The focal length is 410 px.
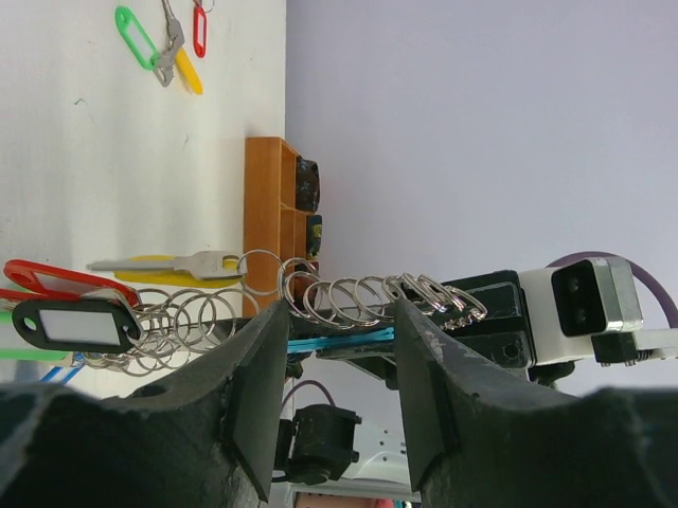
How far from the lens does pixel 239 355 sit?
0.305 ft

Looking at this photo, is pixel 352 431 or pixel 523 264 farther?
pixel 523 264

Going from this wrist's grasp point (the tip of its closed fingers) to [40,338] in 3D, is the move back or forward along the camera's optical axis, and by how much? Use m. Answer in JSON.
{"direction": "forward", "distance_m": 0.033}

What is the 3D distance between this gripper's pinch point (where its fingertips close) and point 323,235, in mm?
663

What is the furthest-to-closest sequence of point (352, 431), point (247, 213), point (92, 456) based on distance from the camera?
1. point (247, 213)
2. point (352, 431)
3. point (92, 456)

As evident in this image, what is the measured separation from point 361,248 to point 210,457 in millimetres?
745

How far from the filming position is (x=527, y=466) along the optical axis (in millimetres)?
46

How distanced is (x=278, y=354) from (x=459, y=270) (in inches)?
27.70

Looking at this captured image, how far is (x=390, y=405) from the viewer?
81.0cm

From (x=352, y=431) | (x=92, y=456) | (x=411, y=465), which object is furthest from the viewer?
(x=352, y=431)

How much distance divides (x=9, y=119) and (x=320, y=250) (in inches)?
24.42

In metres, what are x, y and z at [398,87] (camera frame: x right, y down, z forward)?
(0.099, -0.311, 0.770)

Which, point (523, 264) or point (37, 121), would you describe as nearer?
point (37, 121)

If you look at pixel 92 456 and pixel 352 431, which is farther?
pixel 352 431

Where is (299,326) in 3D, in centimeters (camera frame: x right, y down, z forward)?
(-2.4, 3.9, 21.7)

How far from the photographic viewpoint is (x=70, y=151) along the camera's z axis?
0.246m

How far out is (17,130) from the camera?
0.692ft

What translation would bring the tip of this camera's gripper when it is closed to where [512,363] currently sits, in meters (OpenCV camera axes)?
(0.099, 0.045, 0.089)

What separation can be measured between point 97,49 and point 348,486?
2.507 feet

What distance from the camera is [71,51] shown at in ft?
0.805

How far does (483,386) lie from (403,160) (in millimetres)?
739

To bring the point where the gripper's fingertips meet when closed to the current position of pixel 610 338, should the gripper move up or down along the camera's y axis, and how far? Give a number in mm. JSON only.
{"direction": "down", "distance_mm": 27}

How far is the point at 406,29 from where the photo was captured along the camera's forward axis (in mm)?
760

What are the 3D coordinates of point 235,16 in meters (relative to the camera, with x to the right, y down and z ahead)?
(-0.133, -0.287, 0.495)

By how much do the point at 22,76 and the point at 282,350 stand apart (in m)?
0.212

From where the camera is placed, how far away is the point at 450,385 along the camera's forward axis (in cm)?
7.4

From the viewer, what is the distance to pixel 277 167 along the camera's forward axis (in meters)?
0.538
